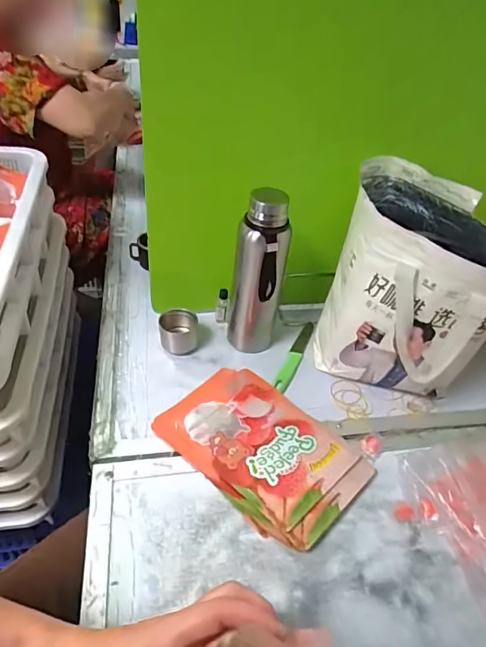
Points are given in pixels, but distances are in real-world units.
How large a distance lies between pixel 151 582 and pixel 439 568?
324mm

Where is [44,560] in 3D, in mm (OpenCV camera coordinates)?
(-260, 311, 594)

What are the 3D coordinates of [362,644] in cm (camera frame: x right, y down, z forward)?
(12.1, 32.3, 45.6)

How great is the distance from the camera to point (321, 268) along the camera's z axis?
789mm

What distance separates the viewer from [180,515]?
54.2 cm

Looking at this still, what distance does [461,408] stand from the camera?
0.705 metres

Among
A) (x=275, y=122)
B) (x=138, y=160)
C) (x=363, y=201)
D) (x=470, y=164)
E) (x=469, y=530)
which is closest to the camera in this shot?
(x=275, y=122)

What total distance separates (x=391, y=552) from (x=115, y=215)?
85.1 centimetres

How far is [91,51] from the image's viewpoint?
1861mm

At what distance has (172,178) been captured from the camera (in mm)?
542

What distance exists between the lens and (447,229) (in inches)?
25.10

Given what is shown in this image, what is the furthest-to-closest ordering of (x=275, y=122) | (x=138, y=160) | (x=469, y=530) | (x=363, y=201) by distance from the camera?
(x=138, y=160), (x=363, y=201), (x=469, y=530), (x=275, y=122)

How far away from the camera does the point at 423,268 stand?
545mm

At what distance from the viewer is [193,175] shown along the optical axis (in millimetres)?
547

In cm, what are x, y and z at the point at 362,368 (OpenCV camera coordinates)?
(17.9, 6.7, 68.2)

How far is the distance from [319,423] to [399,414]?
13.4 centimetres

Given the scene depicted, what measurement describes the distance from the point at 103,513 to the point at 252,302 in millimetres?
351

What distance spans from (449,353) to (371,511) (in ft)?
0.730

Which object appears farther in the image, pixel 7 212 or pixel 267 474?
pixel 7 212

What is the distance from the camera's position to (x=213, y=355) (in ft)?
2.409

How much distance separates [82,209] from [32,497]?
698 mm

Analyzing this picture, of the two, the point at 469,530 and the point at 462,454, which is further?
the point at 462,454

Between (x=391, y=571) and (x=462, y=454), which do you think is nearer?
(x=391, y=571)
